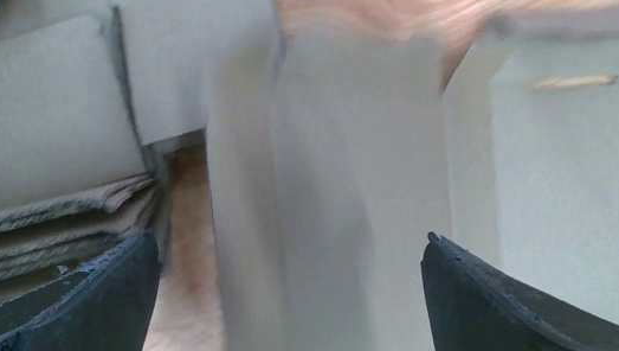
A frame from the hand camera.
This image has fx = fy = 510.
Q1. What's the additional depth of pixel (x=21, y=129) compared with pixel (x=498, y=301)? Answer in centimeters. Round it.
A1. 8

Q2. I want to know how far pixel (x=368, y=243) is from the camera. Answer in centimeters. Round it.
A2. 22

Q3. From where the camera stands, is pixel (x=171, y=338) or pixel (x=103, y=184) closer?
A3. pixel (x=103, y=184)

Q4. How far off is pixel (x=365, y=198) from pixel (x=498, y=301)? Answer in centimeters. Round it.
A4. 12

